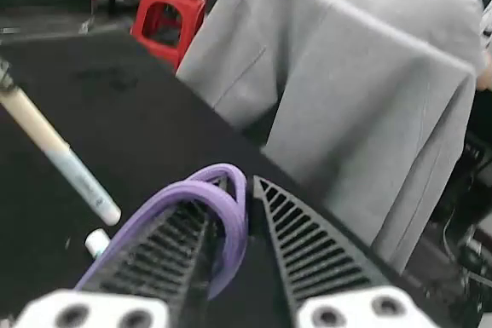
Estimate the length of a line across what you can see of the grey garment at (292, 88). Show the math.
Real span ~ 48.9 cm
Edge pixels: (197, 35), (448, 176)
Span in pixels = sqrt((448 - 197)**2 + (176 - 35)**2) = 288 px
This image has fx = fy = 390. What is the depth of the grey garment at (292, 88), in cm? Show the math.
Depth = focal length * real span / span in pixels = 390 * 48.9 / 288 = 66.2 cm
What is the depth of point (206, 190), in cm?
11.3
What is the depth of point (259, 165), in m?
0.599
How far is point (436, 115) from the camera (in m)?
0.566
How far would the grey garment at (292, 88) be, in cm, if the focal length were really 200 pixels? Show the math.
Depth = focal length * real span / span in pixels = 200 * 48.9 / 288 = 34.0 cm
